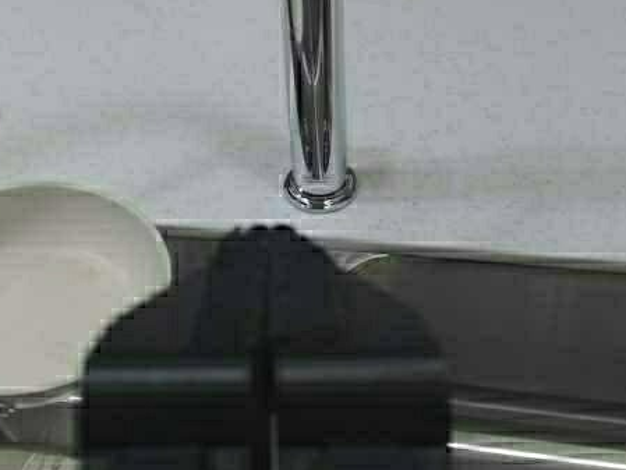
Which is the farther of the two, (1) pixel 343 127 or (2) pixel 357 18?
(2) pixel 357 18

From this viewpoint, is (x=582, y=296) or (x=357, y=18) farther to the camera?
(x=357, y=18)

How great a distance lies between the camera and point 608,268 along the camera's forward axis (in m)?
0.586

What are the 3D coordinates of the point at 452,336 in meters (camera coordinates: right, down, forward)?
(0.101, 0.074, 0.658)

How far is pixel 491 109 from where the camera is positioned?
2.294ft

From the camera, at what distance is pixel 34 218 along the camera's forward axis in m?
0.558

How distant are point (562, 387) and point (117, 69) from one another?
450 mm

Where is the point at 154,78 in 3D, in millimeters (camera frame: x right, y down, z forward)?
(-136, -133, 760)

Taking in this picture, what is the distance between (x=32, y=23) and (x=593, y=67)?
51.0 cm

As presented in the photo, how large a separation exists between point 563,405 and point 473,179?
0.188m

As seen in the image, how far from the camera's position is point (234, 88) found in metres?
0.741

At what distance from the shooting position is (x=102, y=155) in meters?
0.691

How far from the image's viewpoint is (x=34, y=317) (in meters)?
0.526

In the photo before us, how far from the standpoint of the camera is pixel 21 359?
1.650 feet

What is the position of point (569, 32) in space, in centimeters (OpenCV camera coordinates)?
(22.0, -17.4, 76.5)

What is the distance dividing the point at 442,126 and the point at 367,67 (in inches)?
3.92

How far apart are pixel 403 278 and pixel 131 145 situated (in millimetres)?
238

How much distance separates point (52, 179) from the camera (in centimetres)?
67.4

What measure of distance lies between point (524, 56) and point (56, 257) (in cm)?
42.0

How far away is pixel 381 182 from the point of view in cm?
64.9
